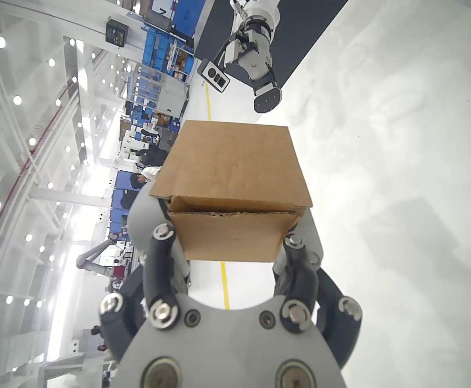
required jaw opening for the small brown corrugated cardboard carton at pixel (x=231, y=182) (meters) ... 0.083
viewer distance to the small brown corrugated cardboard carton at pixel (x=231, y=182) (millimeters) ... 96
